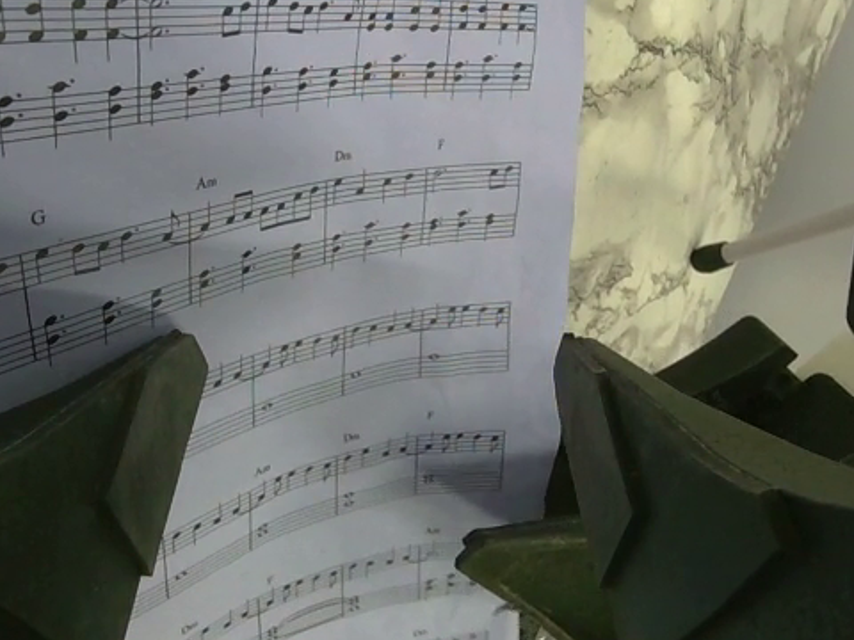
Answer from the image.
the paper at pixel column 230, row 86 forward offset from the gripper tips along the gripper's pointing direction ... 3.2 cm.
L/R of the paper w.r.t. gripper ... Left.
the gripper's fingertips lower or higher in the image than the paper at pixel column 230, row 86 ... Lower.
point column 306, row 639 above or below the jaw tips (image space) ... Below.
